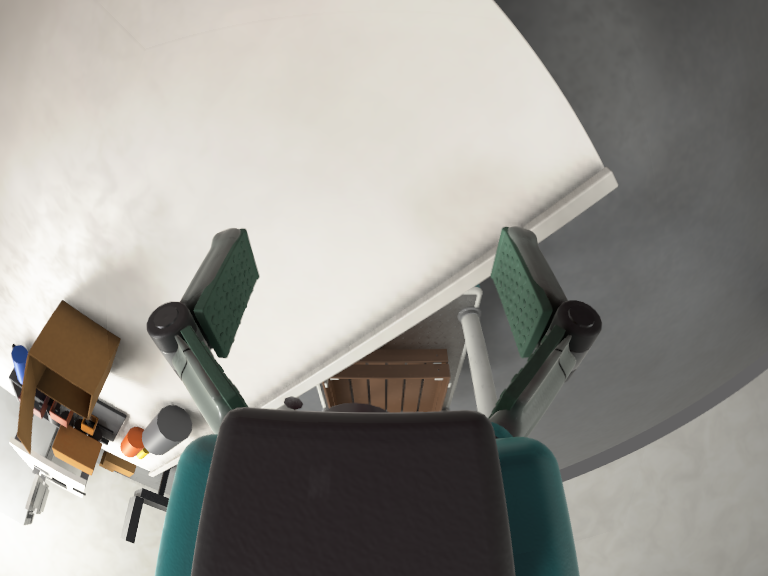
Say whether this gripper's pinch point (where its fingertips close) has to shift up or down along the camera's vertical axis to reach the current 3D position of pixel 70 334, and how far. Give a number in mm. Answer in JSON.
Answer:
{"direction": "down", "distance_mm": 72}

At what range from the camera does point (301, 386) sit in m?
0.398

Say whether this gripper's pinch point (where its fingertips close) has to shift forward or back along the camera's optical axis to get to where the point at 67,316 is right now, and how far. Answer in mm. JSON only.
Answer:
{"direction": "forward", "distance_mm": 183}

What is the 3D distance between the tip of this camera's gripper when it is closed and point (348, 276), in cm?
17.0

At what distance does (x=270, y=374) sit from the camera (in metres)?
0.408

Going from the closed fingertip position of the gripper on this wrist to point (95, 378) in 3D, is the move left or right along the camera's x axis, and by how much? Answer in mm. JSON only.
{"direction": "left", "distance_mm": 342}

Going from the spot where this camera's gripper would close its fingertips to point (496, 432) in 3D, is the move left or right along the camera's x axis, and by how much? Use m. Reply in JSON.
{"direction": "right", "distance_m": 0.028}

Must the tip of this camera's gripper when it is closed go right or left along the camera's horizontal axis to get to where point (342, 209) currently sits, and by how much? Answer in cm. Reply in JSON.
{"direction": "left", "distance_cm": 2.7}

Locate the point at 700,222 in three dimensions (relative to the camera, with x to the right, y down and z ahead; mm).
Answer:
(1387, -287, 1094)

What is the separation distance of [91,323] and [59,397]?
0.488 ft

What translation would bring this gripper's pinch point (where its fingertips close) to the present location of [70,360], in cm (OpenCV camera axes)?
(-37.0, 10.1, 16.3)

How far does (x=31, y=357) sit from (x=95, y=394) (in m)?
0.098

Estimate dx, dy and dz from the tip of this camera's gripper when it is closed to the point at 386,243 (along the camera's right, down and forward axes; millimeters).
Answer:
(6, -21, 144)

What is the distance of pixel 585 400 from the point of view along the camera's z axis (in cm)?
206.7

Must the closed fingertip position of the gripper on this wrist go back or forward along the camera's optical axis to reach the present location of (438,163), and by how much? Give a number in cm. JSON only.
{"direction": "forward", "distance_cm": 9.8}

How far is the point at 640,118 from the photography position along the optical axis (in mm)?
846

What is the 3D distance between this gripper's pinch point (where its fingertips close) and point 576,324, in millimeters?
78

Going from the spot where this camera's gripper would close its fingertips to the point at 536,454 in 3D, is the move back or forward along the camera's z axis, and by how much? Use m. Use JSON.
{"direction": "back", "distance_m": 0.084}

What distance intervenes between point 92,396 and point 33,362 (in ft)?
0.334

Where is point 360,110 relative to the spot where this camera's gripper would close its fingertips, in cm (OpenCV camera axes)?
(-1.1, -9.9, 7.2)
